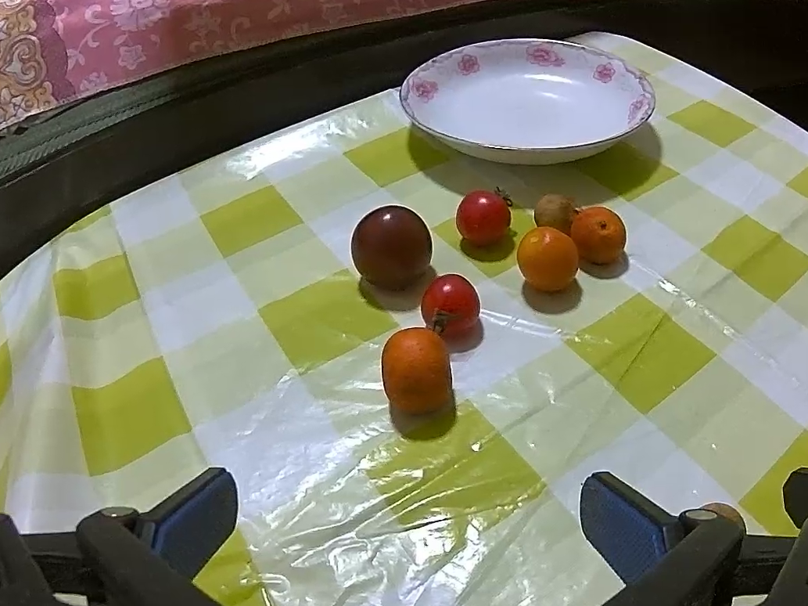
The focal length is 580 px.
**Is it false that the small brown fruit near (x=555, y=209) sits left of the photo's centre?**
yes

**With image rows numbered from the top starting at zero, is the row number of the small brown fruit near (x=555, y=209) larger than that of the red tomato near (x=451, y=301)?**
no

